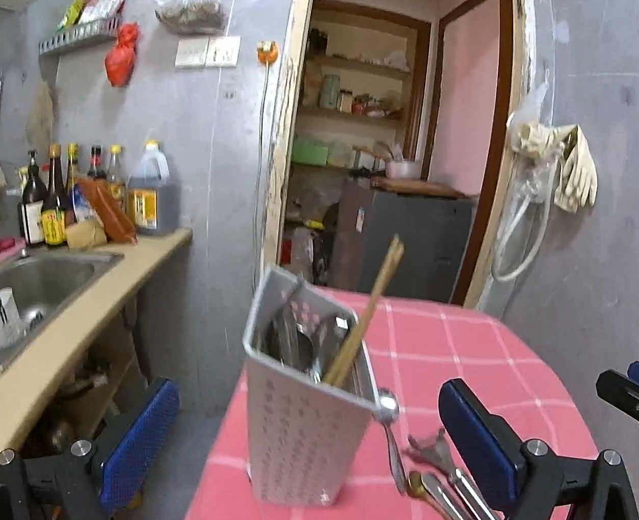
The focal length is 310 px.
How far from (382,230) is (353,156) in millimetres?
933

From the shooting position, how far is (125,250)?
0.627 meters

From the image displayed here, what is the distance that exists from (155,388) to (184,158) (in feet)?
2.635

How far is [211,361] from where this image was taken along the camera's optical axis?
39.04 inches

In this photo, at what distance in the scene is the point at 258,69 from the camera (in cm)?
69.7

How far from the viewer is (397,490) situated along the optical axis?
219 mm

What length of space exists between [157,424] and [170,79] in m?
0.876

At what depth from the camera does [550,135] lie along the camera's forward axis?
26.07 inches

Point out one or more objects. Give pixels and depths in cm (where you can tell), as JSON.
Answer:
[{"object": "doorway", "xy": [396, 140], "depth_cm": 208.3}, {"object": "perforated metal utensil holder", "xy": [304, 426], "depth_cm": 16.0}, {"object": "steel sink", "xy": [29, 293]}, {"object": "pink checked tablecloth", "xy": [442, 354], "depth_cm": 43.3}]

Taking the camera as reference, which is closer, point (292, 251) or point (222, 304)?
point (222, 304)

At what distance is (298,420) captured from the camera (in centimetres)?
15.8

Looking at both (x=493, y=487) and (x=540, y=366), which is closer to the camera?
(x=493, y=487)

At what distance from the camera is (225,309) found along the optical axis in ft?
3.049

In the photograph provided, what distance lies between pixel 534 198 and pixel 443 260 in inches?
25.71

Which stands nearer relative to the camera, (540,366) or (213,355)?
(540,366)

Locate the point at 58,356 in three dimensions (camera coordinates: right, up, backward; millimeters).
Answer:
(-337, -114, -286)

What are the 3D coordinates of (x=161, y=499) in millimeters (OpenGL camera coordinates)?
(-494, -735, -674)

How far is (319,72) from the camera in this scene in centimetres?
184.9
